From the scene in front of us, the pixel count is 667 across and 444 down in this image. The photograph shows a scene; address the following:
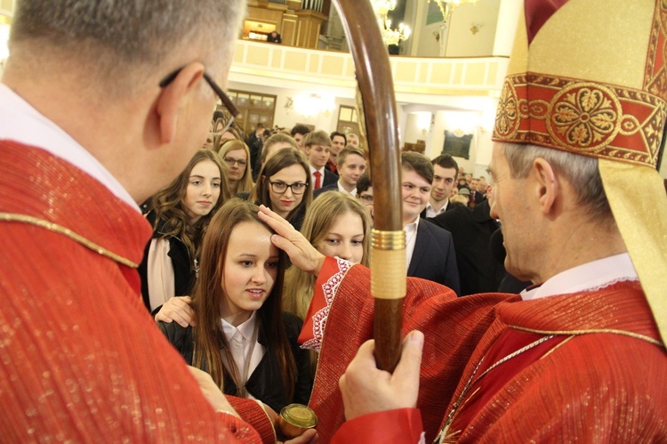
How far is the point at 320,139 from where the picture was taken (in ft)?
21.8

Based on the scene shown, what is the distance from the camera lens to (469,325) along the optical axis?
5.65ft

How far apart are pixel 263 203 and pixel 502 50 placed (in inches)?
487

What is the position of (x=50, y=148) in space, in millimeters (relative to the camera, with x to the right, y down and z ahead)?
(-345, -90, 719)

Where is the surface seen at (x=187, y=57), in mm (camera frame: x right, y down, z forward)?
(-205, -230, 826)

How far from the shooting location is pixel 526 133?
1.37 metres

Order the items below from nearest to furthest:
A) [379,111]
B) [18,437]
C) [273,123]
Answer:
[18,437], [379,111], [273,123]

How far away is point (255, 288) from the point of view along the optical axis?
2.28m

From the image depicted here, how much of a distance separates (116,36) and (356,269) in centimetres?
135

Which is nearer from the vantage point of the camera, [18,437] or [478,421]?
[18,437]

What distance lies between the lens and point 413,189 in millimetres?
3896

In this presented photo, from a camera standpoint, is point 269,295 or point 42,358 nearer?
point 42,358

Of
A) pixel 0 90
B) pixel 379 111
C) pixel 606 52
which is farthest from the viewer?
pixel 606 52

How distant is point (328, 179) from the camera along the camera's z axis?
22.6ft

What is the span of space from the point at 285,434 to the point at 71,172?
1036mm

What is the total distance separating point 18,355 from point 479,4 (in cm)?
2050

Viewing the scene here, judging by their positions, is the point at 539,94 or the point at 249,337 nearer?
the point at 539,94

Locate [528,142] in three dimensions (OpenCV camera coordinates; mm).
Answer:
(453, -184, 1369)

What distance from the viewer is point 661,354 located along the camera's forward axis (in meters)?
1.15

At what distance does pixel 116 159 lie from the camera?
80 centimetres

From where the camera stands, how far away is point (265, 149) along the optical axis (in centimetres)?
535

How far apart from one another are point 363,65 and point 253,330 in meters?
1.56

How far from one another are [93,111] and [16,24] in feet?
0.59
